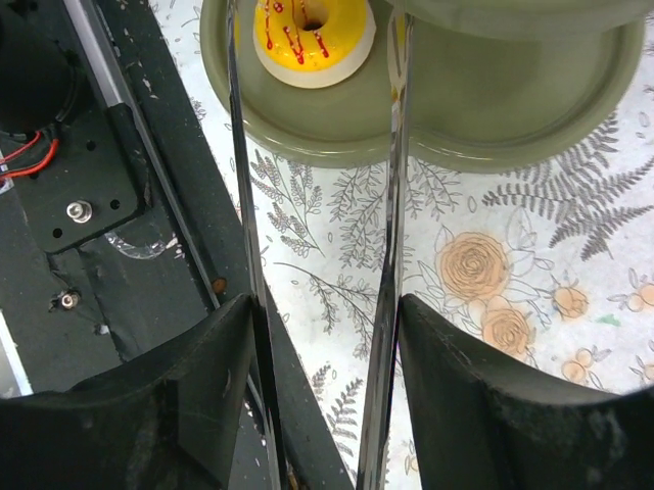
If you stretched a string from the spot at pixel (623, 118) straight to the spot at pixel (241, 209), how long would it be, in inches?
9.0
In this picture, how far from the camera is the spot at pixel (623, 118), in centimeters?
25.3
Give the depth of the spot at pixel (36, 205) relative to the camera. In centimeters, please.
26.9
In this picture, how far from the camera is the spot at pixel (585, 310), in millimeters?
246
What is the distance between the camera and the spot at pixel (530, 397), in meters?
0.062
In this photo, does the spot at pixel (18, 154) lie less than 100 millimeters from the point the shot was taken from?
no
